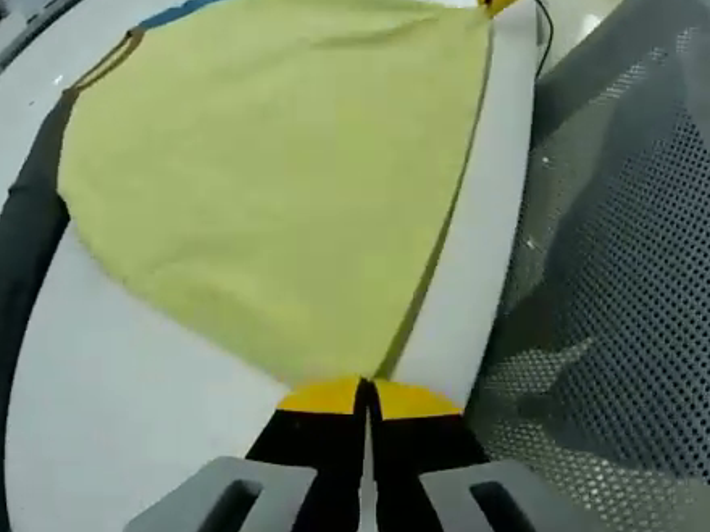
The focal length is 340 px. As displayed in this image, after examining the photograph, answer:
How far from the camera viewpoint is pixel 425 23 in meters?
0.248

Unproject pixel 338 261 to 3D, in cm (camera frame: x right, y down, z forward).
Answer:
(-0.8, -0.2, 16.7)

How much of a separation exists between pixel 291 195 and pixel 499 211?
11.6cm

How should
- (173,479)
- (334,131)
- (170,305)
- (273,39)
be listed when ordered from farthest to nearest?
(273,39), (334,131), (170,305), (173,479)

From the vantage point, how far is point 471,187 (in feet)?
0.598

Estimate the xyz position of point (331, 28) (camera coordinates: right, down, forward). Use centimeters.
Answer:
(-2.3, -21.2, 25.4)

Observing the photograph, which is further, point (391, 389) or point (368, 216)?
point (368, 216)

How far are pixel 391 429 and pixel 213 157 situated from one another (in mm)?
190

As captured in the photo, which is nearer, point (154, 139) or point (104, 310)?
point (104, 310)

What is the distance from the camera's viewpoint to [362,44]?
24.0 cm

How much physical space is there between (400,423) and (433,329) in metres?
0.075

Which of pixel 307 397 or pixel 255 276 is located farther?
pixel 255 276

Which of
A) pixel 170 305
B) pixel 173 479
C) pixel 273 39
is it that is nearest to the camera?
pixel 173 479

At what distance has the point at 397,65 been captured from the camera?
226 mm

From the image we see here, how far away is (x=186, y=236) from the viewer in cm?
17.4

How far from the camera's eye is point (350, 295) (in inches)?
6.33

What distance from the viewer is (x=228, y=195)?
185mm

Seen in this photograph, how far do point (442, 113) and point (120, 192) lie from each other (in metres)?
0.228

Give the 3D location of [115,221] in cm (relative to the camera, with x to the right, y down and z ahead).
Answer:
(-15.7, -2.4, 18.2)

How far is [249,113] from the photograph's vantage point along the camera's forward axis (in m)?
0.213

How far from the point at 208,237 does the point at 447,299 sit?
127 mm

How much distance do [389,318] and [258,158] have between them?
0.401 feet

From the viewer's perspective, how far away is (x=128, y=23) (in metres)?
0.334
